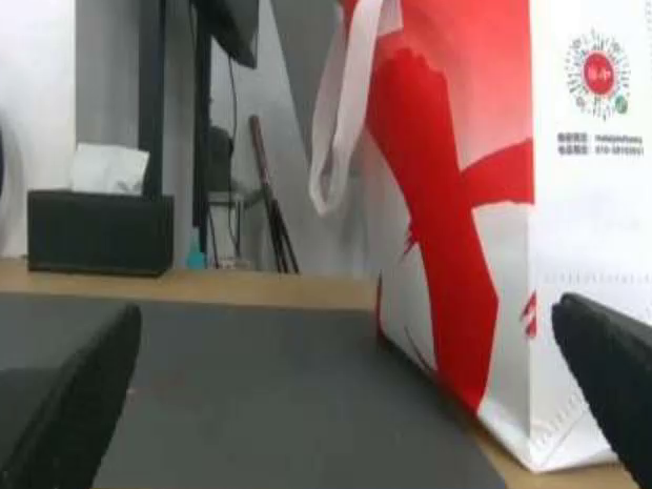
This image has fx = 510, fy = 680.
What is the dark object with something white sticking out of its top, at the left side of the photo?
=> A tissue box
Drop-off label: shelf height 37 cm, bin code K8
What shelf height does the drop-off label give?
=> The label gives a shelf height of 37 cm.
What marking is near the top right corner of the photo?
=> It is a round code with a red center and dark lines radiating around it.
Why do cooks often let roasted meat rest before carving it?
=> Resting helps the meat hold on to its juices when it is cut.
What distance separates the bag seen at x=639, y=144 from the camera?
=> 32.7 cm
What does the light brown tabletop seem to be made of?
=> Wood or a wood-look board
